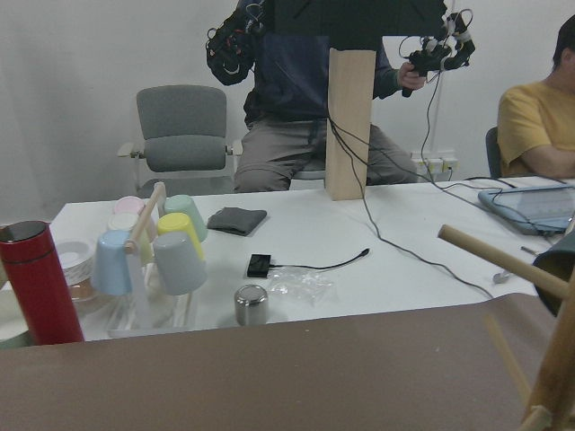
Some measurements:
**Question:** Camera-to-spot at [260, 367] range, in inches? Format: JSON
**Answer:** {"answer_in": 19.0}

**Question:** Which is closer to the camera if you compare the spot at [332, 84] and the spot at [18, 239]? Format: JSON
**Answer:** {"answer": "spot at [18, 239]"}

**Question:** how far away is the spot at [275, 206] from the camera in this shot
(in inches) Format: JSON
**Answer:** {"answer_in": 43.8}

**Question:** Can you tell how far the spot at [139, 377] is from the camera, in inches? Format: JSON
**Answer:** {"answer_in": 18.4}

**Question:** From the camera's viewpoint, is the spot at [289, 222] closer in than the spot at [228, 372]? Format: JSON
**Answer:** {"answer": false}

